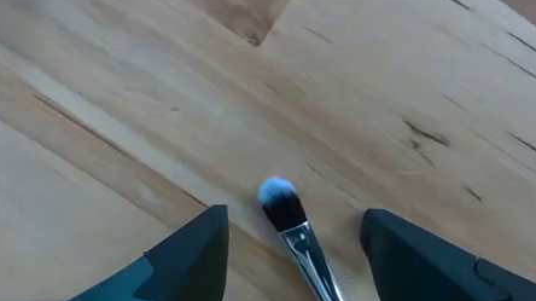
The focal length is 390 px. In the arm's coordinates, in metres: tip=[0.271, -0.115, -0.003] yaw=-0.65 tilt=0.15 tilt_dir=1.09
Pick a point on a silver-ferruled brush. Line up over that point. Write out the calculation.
Silver-ferruled brush: pixel (306, 254)
Going straight down, the gripper lands at: (305, 226)
Error right in the picture ≈ 0.000 m
Error up in the picture ≈ -0.006 m
Picture right, in the arm's axes = (cos(yaw), sin(yaw)) = (cos(-0.65), sin(-0.65)) = (0.796, -0.605)
Picture up, in the arm's axes = (-sin(yaw), cos(yaw)) = (0.605, 0.796)
Move = error right × picture right + error up × picture up = 0.000 × (0.796, -0.605) + (-0.006) × (0.605, 0.796) = (-0.004, -0.005) m
Goal = tip + move = (0.271, -0.115) + (-0.004, -0.005) = (0.267, -0.120) m
Length of the move = √((-0.004)² + (-0.005)²) = 0.006 m
Lined up to begin with (within 0.02 m)? 0.006 < 0.02, so yes
